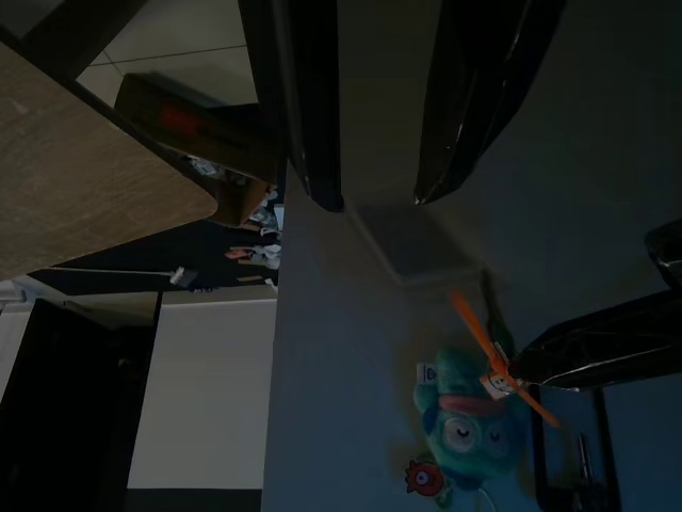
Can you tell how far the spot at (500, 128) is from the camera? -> 3.0 in.
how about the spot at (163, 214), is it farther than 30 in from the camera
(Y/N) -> N.
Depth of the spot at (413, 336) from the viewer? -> 15.4 in.
